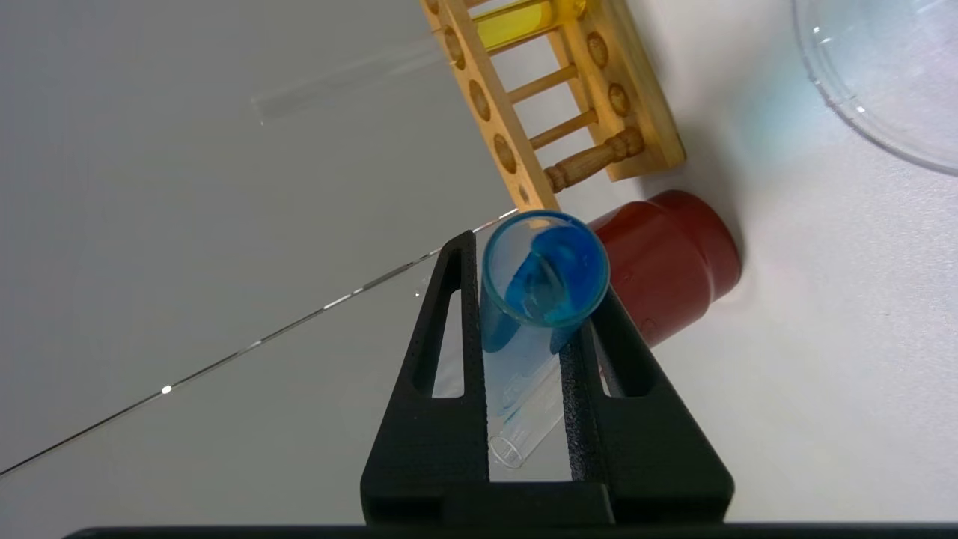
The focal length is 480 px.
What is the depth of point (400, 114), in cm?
44.4
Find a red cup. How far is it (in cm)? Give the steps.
Position in the image: (663, 234)
Edge pixels: (636, 201), (703, 314)
Size in the image = √((703 - 636)² + (314 - 201)²) = 131 px
Real size ≈ 7.2 cm
Distance from the camera = focal length · real size / size in the image = 480 · 7.2 / 131 = 26.4 cm
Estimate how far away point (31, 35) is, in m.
0.369
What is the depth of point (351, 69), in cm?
43.2
